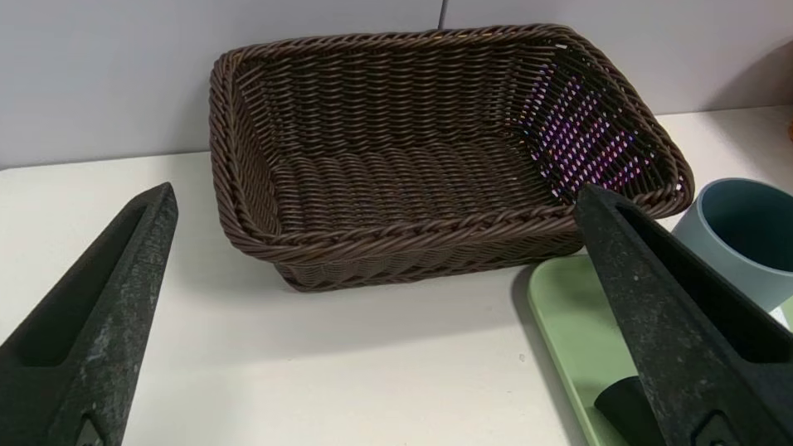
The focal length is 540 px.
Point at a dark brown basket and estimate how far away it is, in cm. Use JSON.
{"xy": [411, 145], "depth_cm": 47.4}
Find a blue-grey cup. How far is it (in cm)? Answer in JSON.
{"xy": [754, 232], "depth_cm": 33.2}
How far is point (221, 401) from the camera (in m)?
0.34
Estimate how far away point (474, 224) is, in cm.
30.6
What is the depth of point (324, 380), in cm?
34.5
